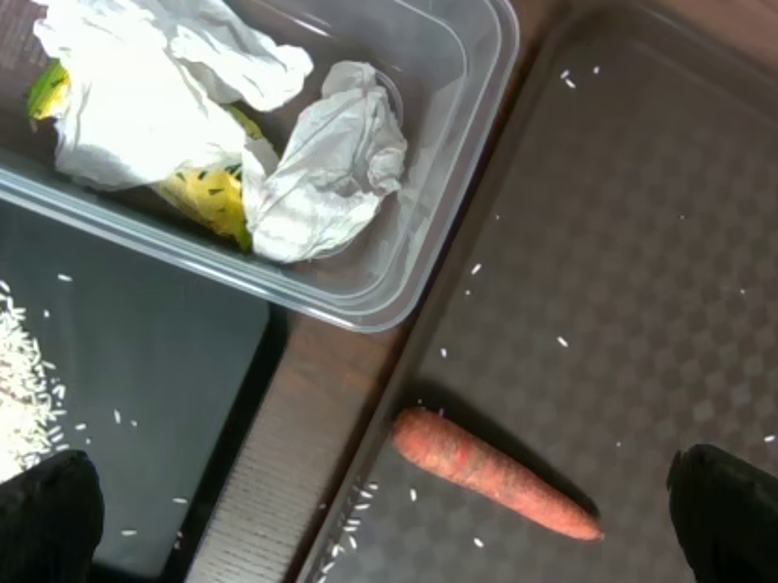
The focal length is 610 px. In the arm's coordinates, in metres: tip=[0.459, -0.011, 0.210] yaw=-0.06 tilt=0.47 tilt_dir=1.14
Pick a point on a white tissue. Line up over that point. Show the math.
White tissue: pixel (312, 205)
Spot straight below the gripper: (302, 321)
Gap right in the image ~ 0.002 m
Gap up in the image ~ 0.055 m
Image right, in the arm's axes = (cos(yaw), sin(yaw)) = (cos(-0.06), sin(-0.06)) = (0.998, -0.060)
Image up, in the arm's axes = (-sin(yaw), cos(yaw)) = (0.060, 0.998)
Move = gap right * image right + gap up * image up = 0.002 * (0.998, -0.060) + 0.055 * (0.060, 0.998) = (0.005, 0.055) m
New position = tip + move = (0.459, -0.011) + (0.005, 0.055) = (0.464, 0.044) m
Distance to move = sqrt(0.005**2 + 0.055**2) = 0.055 m
Lined up before moving (within 0.02 m)? 0.055 >= 0.02, so no
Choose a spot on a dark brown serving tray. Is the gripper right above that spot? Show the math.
Dark brown serving tray: pixel (703, 291)
Spot straight below the gripper: (302, 321)
Gap right in the image ~ 0.221 m
Gap up in the image ~ 0.015 m
Image right, in the arm's axes = (cos(yaw), sin(yaw)) = (cos(-0.06), sin(-0.06)) = (0.998, -0.060)
Image up, in the arm's axes = (-sin(yaw), cos(yaw)) = (0.060, 0.998)
Move = gap right * image right + gap up * image up = 0.221 * (0.998, -0.060) + 0.015 * (0.060, 0.998) = (0.221, 0.002) m
New position = tip + move = (0.459, -0.011) + (0.221, 0.002) = (0.680, -0.009) m
Distance to move = sqrt(0.221**2 + 0.002**2) = 0.221 m
Lined up (within 0.02 m)? 0.221 >= 0.02, so no
